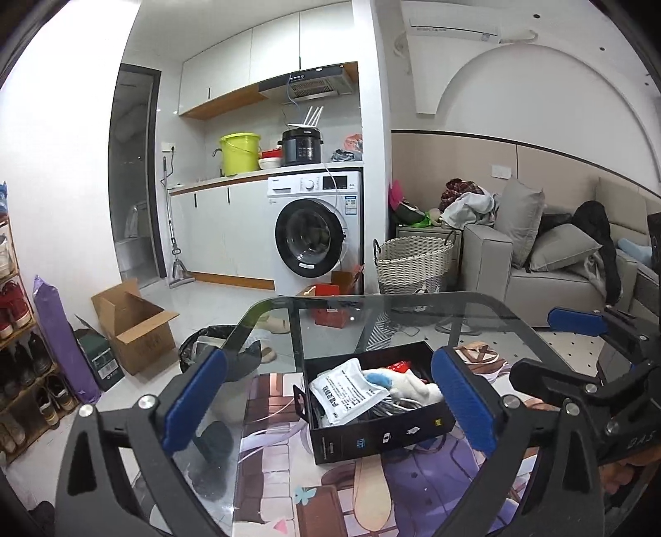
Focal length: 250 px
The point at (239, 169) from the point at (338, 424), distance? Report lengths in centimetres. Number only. 183.8
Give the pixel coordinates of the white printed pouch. (345, 390)
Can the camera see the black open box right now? Yep.
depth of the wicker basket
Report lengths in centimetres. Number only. 116.4
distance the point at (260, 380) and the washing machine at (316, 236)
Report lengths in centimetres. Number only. 128.4
